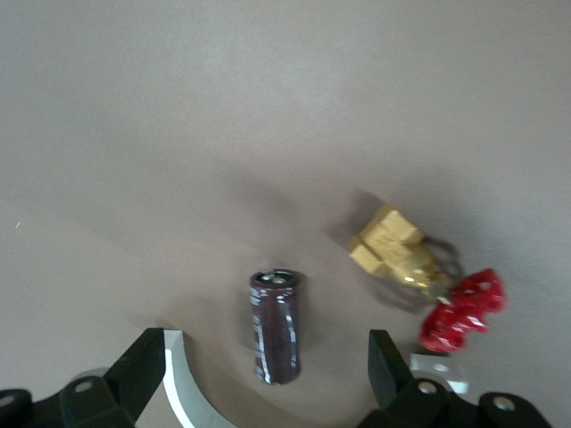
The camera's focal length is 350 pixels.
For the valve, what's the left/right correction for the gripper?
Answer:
3.1in to the right.
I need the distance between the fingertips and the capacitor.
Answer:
1.3in.
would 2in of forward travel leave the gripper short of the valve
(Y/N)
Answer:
N.
